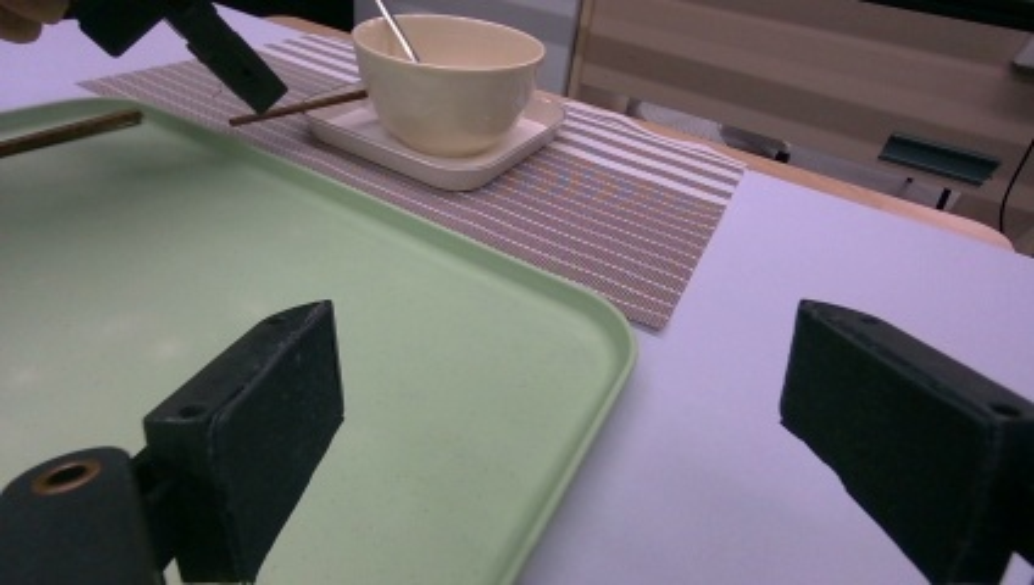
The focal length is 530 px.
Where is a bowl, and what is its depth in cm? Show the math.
Position in the image: (449, 101)
Endpoints: (361, 72), (529, 98)
Size in pixels = √((529 − 361)² + (98 − 72)²) = 170 px
Real size ≈ 10.3 cm
Depth = focal length × real size / size in pixels = 530 × 10.3 / 170 = 32.1 cm
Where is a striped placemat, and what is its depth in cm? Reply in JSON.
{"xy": [606, 210], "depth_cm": 32.5}
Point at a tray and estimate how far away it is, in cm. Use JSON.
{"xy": [174, 235], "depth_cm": 25.2}
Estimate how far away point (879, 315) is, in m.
0.27
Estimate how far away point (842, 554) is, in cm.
16.9
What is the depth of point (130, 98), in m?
0.37
